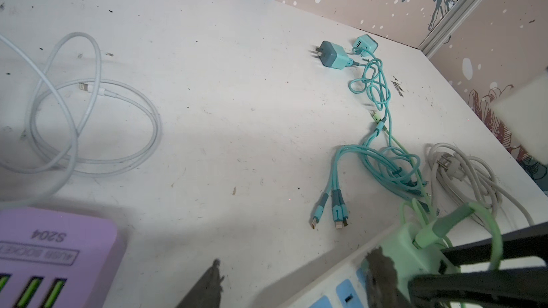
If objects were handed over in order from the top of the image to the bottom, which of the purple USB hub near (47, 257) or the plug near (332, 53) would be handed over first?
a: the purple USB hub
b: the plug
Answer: b
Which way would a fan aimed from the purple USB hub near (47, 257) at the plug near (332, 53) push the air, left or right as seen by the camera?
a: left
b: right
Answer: b
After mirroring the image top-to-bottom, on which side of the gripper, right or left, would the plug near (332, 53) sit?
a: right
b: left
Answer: a
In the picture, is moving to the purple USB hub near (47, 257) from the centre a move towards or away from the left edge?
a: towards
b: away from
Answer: a
